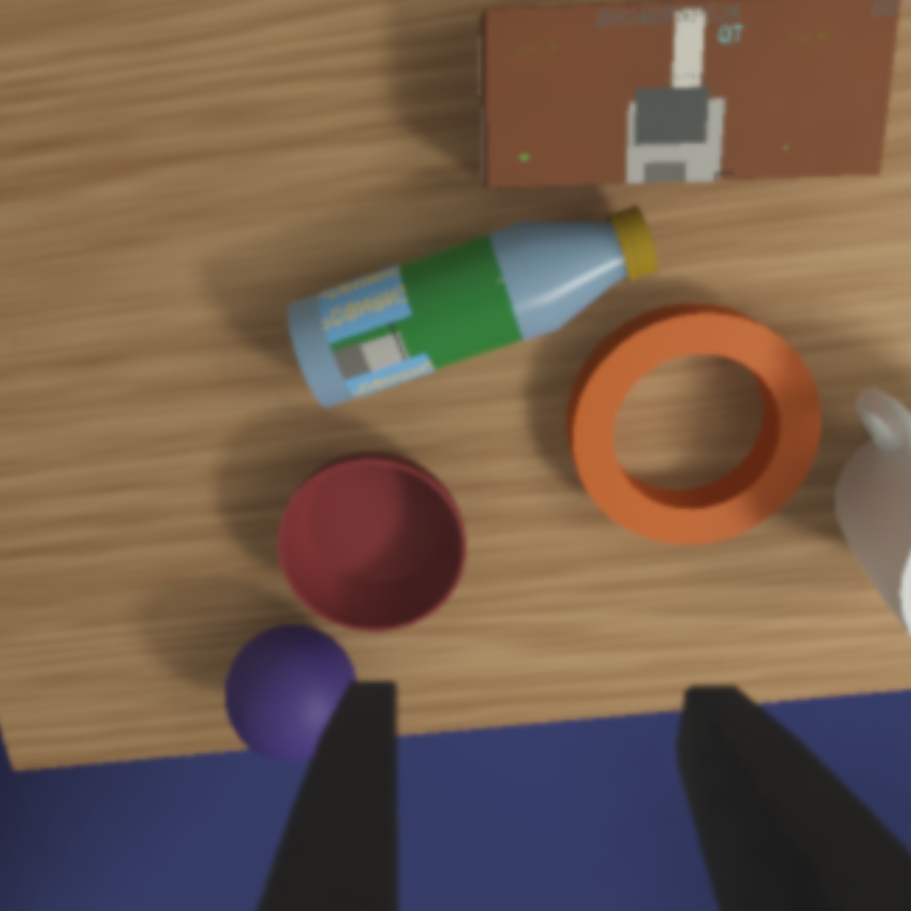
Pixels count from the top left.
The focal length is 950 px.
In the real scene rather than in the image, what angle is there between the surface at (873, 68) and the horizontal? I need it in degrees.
roughly 0 deg
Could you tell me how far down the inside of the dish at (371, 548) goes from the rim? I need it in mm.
roughly 31 millimeters
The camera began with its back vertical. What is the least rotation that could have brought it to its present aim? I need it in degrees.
roughly 69 deg
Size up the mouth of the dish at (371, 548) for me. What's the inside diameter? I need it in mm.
roughly 86 millimeters
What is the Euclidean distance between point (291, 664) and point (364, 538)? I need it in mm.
roughly 72 millimeters
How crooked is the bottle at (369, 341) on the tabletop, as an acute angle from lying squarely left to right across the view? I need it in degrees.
roughly 19 deg
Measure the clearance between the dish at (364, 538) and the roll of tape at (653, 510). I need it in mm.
roughly 59 millimeters
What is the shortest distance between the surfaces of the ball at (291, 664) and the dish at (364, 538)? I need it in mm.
roughly 12 millimeters
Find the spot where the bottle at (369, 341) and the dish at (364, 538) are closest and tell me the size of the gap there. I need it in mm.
roughly 26 millimeters
